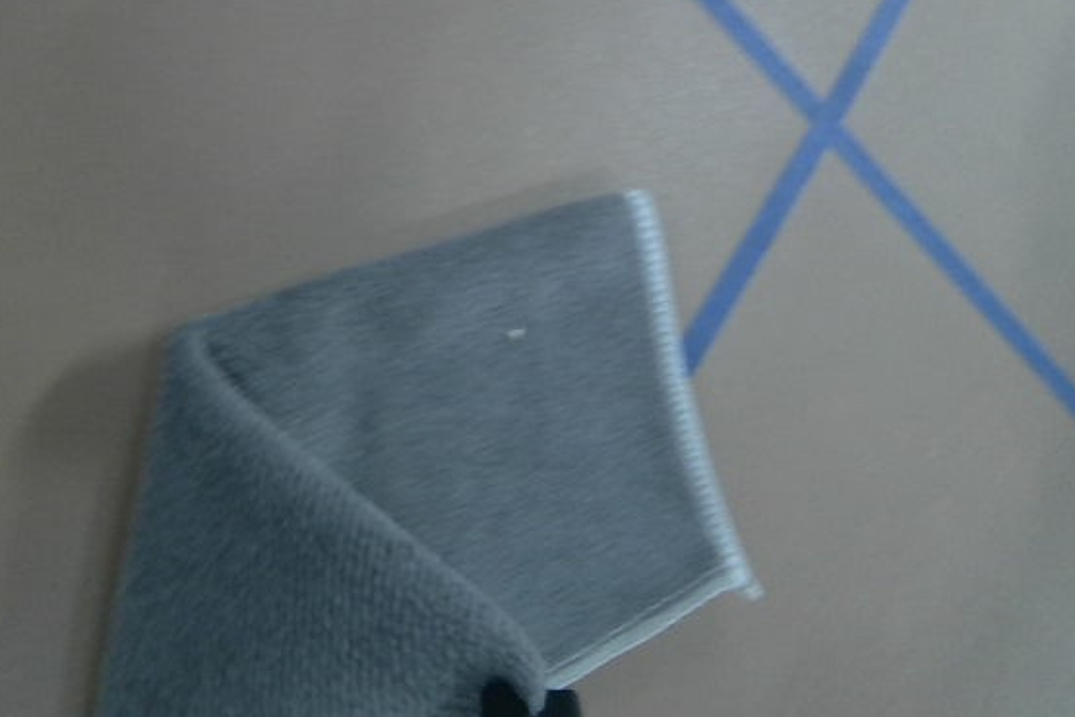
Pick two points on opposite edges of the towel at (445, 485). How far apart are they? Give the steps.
Physical size ≈ 16.2 cm
Edge pixels: (123, 570), (698, 419)
Size in pixels = √((698 - 123)² + (570 - 419)²) = 594 px
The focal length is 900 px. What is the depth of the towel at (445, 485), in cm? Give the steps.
Distance = focal length · physical size / size in pixels = 900 · 16.2 / 594 = 24.5 cm
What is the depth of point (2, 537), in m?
0.195
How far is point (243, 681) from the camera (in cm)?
18.1
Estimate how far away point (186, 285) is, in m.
0.215
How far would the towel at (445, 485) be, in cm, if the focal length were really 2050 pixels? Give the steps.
Distance = focal length · physical size / size in pixels = 2050 · 16.2 / 594 = 55.9 cm
